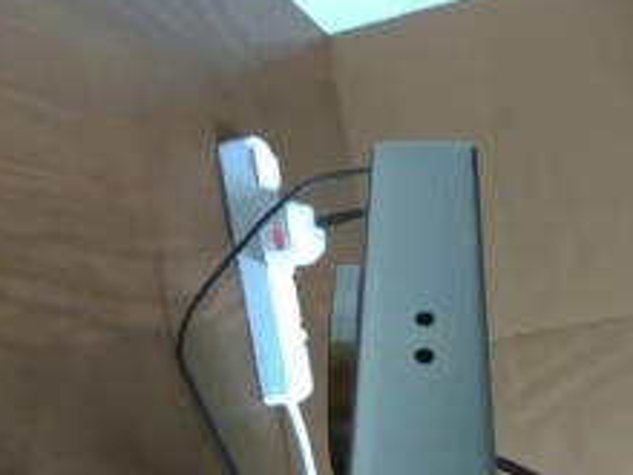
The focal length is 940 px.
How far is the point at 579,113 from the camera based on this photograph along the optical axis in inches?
42.90

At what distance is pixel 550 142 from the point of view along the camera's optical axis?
109.7cm

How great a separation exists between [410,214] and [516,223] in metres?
1.02

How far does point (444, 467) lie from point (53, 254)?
1.422 ft

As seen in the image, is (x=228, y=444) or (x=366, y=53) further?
(x=366, y=53)

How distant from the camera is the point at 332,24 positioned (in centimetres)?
117.9

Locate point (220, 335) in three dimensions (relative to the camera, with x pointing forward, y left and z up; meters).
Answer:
(0.678, 0.065, -0.069)

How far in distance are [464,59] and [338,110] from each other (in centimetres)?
17.1

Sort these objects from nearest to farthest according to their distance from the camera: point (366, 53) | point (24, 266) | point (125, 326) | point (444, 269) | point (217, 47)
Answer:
point (444, 269)
point (24, 266)
point (125, 326)
point (217, 47)
point (366, 53)

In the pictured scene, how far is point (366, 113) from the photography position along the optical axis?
1176mm

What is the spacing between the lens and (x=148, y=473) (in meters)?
0.54

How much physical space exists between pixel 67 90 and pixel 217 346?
213mm

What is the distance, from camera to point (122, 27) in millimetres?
628

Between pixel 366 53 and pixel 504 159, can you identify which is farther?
pixel 366 53

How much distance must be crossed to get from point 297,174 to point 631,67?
433 millimetres

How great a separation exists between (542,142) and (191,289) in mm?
596

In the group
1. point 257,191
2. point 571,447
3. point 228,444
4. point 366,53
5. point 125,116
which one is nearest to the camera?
point 125,116

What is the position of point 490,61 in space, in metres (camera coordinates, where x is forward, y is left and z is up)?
(1.132, -0.216, 0.216)

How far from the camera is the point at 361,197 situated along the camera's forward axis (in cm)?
119.3

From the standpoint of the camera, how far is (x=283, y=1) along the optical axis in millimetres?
1038

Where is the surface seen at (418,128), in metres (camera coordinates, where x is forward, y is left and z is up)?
(1.156, -0.130, 0.136)

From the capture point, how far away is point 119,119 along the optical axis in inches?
23.41

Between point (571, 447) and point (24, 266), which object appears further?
point (571, 447)
